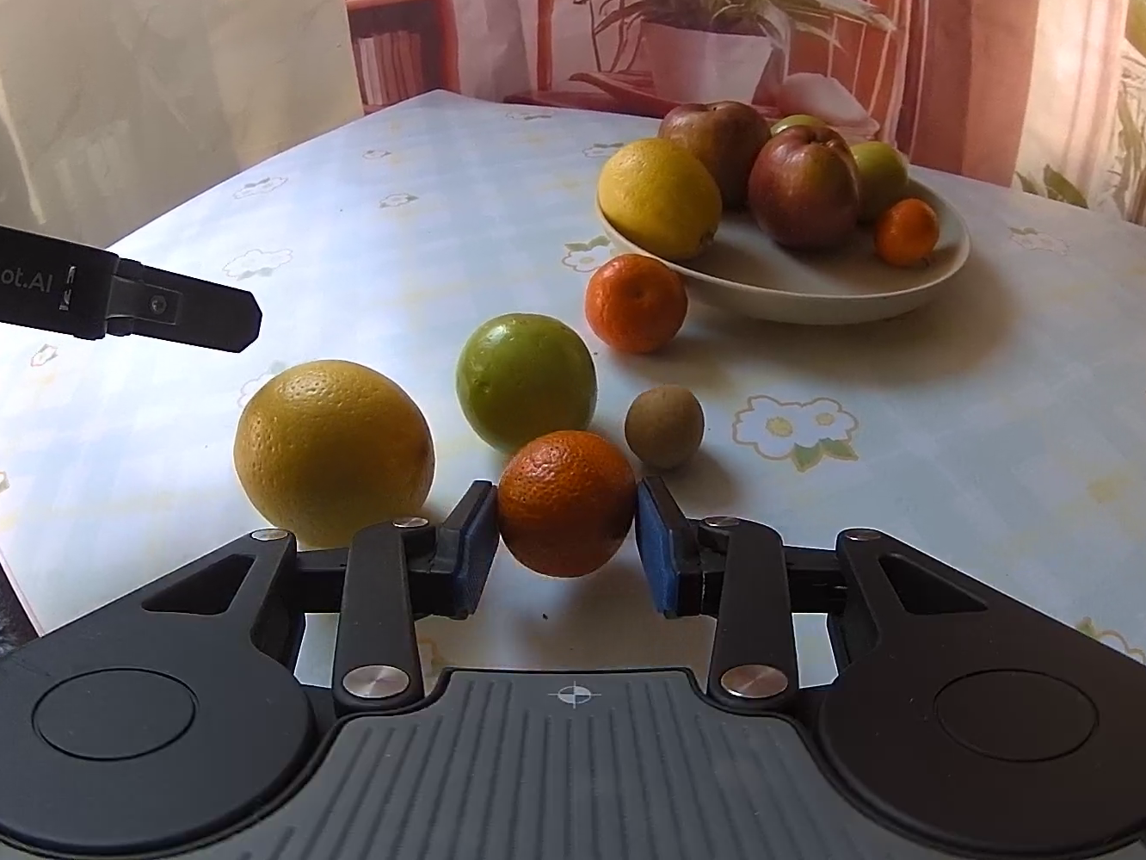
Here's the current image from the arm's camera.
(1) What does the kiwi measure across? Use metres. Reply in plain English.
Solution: Best guess: 0.025 m.
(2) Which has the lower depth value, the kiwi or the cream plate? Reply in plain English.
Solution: That would be the kiwi.
